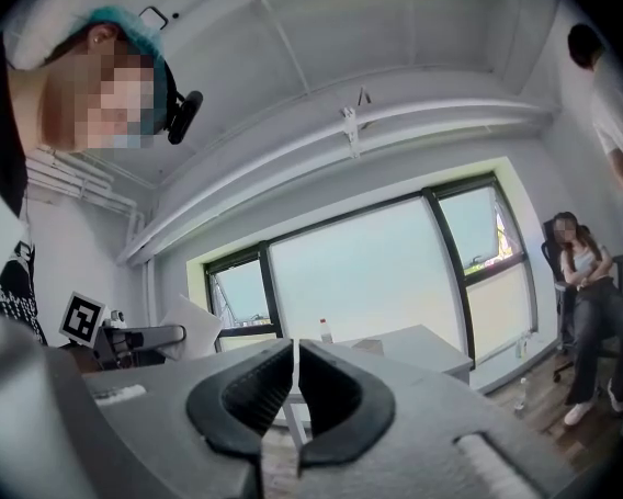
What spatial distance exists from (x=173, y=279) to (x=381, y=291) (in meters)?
2.304

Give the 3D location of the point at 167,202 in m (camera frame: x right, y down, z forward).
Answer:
(-1.925, -0.654, 1.724)

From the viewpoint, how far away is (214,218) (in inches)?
56.37

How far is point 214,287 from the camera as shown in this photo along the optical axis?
1829 millimetres

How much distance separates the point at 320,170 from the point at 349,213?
48.4cm

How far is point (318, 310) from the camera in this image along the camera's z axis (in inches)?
58.88

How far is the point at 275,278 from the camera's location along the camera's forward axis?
5.419ft

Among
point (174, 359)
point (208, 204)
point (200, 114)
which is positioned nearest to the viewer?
point (174, 359)

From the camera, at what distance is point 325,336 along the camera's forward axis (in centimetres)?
89.8

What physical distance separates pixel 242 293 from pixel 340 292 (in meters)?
1.143

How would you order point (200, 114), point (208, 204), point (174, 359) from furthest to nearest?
point (200, 114) > point (208, 204) > point (174, 359)

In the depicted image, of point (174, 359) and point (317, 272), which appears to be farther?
point (317, 272)

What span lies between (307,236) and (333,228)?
274 mm

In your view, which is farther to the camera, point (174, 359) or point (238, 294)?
point (238, 294)

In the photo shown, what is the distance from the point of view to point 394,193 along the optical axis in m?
1.335

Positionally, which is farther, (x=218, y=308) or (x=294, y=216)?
(x=218, y=308)

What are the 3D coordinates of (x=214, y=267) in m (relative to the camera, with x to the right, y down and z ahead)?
(-1.178, 0.212, 1.809)

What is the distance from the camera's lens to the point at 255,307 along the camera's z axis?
5.903 feet

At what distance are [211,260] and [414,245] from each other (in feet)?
7.157

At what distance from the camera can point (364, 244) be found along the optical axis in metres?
1.505

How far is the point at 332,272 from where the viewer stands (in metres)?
1.532

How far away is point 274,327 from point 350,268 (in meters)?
0.908

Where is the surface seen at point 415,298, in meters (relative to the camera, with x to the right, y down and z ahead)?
(0.906, 0.422, 1.296)
